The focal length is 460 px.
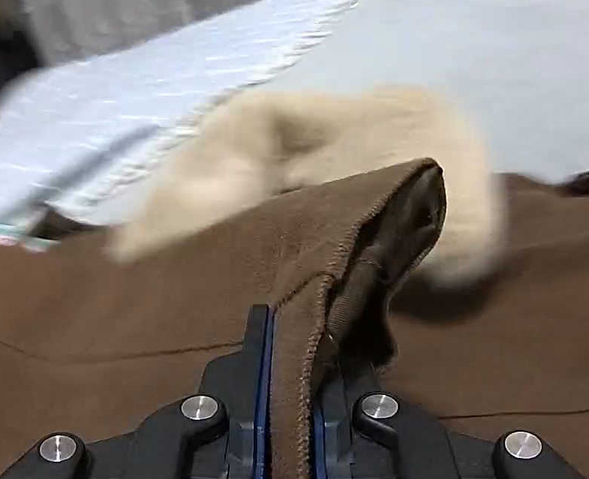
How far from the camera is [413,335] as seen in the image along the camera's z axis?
18.9cm

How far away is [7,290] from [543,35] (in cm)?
65.1

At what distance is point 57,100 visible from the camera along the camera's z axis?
862 mm

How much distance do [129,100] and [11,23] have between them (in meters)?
1.476

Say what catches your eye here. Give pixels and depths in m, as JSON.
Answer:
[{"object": "large brown corduroy coat", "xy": [155, 347], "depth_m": 0.205}]

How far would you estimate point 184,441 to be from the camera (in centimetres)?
7.1

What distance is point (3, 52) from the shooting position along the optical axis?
1625 mm

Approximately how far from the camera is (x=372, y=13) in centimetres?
76.9

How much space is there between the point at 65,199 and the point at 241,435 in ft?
1.636

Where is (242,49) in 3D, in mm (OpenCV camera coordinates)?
(-94, -341, 786)

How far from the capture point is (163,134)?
22.14 inches

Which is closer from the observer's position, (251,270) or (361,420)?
(361,420)

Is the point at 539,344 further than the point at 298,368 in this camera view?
Yes

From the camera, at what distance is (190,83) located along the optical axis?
2.304ft

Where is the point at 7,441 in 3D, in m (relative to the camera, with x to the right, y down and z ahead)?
(-0.147, 0.109, 0.190)

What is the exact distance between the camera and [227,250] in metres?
0.209

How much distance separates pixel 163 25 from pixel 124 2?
0.729ft

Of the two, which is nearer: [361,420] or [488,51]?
[361,420]
